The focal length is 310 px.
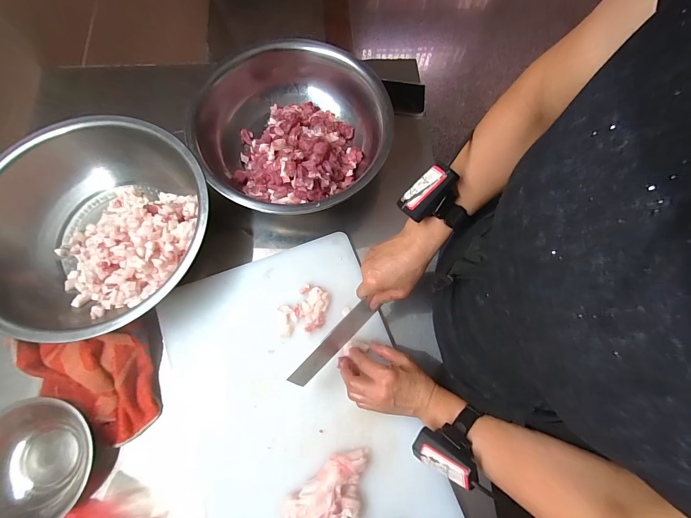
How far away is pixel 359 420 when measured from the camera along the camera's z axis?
0.463 meters

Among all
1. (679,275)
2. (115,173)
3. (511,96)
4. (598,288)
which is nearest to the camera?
(679,275)

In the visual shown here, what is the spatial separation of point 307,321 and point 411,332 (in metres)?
0.179

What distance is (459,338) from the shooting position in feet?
1.220

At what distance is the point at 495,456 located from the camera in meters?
0.339

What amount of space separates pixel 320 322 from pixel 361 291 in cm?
11.4

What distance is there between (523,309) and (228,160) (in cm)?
52.7

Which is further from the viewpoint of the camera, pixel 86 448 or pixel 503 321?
pixel 86 448

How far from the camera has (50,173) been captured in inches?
19.68

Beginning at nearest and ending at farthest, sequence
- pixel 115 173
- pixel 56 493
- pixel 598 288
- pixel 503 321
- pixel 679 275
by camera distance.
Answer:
pixel 679 275 < pixel 598 288 < pixel 503 321 < pixel 56 493 < pixel 115 173

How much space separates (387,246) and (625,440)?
28.7cm

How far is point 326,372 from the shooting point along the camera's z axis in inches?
19.13

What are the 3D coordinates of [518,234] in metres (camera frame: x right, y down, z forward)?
(0.124, -0.018, 0.222)

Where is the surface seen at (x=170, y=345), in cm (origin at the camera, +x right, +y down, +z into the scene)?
(-27.6, 13.7, 48.9)

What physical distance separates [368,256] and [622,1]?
0.323m

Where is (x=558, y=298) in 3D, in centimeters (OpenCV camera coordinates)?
(13.2, 2.4, 19.1)

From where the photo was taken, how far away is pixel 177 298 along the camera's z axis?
19.84 inches

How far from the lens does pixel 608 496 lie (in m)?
0.263

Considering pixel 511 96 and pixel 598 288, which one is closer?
pixel 598 288

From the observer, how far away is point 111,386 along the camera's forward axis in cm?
44.6

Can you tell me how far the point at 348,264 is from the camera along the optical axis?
535 millimetres

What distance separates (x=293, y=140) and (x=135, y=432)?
519 mm

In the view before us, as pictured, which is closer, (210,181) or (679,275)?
(679,275)
